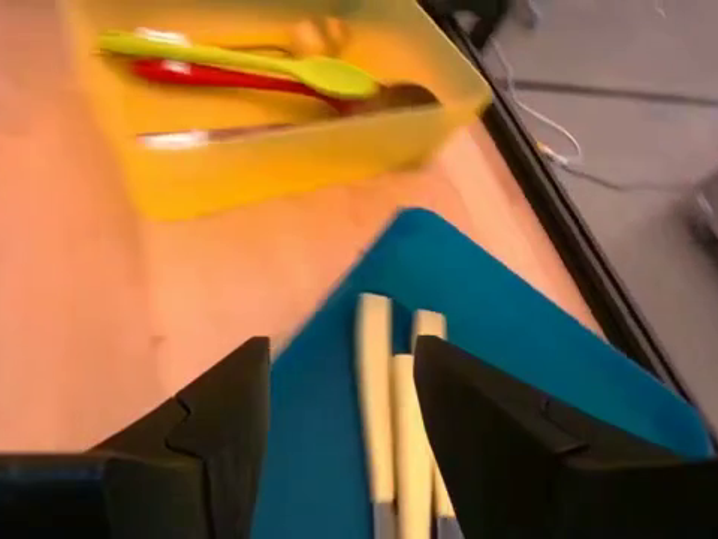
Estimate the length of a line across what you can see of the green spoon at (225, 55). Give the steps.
Physical size ≈ 19.1 cm
Edge pixels: (106, 32), (377, 86)
Size in the image = √((377 − 106)² + (86 − 32)²) = 276 px
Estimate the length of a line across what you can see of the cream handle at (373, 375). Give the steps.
Physical size ≈ 10.9 cm
Edge pixels: (372, 293), (377, 502)
Size in the image = √((377 − 372)² + (502 − 293)²) = 209 px
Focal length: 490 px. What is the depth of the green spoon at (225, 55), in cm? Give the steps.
Distance = focal length × physical size / size in the image = 490 × 19.1 / 276 = 33.9 cm
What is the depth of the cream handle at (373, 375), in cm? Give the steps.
Distance = focal length × physical size / size in the image = 490 × 10.9 / 209 = 25.6 cm
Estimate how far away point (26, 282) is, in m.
0.245
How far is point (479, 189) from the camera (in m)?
0.377
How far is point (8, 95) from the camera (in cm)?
30.2
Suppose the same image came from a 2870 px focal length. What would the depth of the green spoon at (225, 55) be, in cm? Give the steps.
Distance = focal length × physical size / size in the image = 2870 × 19.1 / 276 = 198.6 cm
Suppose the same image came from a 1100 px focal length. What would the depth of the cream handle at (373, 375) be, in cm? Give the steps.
Distance = focal length × physical size / size in the image = 1100 × 10.9 / 209 = 57.4 cm
